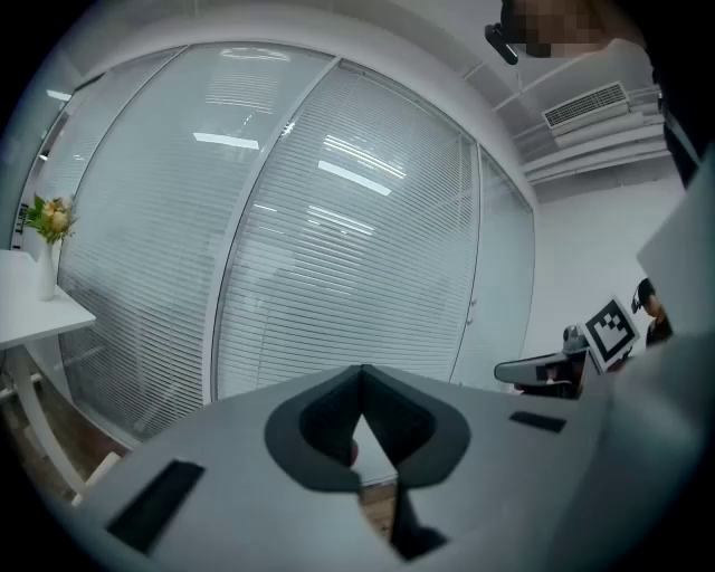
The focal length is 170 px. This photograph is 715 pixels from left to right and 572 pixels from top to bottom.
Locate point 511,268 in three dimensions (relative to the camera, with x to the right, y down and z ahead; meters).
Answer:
(1.019, -0.120, 0.901)

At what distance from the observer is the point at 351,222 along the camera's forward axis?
494 millimetres

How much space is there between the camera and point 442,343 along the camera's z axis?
0.670m

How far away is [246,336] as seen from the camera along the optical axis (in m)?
0.392

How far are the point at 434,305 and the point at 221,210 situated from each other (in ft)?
2.517

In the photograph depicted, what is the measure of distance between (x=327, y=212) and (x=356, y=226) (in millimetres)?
97

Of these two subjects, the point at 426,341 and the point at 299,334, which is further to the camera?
the point at 426,341

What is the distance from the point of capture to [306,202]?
439 mm

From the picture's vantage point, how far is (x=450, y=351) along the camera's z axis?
27.34 inches

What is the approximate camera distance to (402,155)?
1.838 ft

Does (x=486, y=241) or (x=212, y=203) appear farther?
(x=486, y=241)

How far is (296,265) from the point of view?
1.439 feet

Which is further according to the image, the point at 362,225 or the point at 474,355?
the point at 474,355

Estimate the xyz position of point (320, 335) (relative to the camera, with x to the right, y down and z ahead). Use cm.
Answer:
(-11.3, 14.3, 47.3)

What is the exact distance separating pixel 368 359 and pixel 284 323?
29.3 cm

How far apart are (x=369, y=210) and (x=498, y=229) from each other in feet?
2.919

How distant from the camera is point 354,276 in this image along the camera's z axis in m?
0.506

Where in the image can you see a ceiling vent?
(585, 106)
